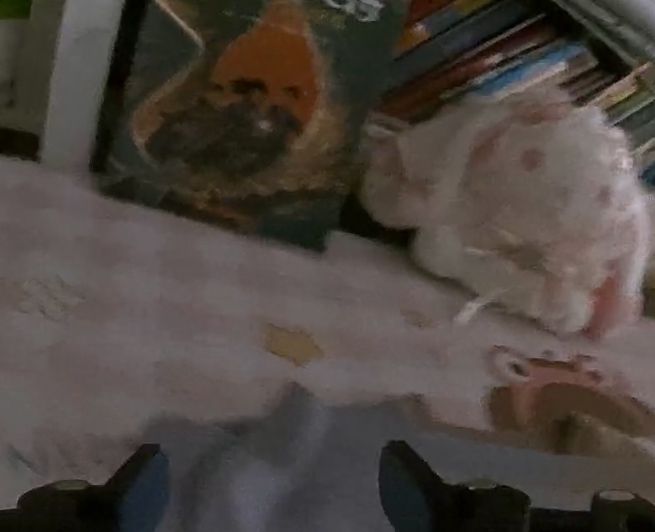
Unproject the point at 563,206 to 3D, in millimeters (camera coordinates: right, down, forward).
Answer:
(176, -46, 443)

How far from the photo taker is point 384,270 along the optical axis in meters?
0.471

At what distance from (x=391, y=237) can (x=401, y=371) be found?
0.159 meters

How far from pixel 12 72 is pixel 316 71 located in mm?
255

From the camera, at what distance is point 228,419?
0.289 m

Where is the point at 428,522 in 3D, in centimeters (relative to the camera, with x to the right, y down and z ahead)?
(1.8, 4.4, 10.1)

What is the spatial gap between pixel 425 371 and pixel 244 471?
6.35 inches

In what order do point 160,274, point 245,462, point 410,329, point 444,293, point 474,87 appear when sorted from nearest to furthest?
1. point 245,462
2. point 160,274
3. point 410,329
4. point 444,293
5. point 474,87

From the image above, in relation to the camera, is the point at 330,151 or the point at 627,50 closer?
the point at 330,151

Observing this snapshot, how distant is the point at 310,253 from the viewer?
451mm

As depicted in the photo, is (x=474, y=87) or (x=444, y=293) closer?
(x=444, y=293)

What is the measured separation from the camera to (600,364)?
0.478 metres

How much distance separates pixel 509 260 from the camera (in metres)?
0.462

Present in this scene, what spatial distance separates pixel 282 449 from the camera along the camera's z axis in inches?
10.53

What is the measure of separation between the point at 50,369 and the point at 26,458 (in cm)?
5.4

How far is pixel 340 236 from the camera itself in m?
0.490

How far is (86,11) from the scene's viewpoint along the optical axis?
378 mm

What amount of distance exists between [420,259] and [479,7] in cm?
23.4

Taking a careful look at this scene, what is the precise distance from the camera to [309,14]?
0.391 m

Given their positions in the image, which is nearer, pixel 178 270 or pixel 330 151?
pixel 178 270

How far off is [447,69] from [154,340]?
1.191 feet

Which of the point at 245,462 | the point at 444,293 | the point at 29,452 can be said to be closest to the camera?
the point at 29,452

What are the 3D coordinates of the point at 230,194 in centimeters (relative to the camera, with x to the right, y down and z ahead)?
(-6.6, -4.9, 42.6)
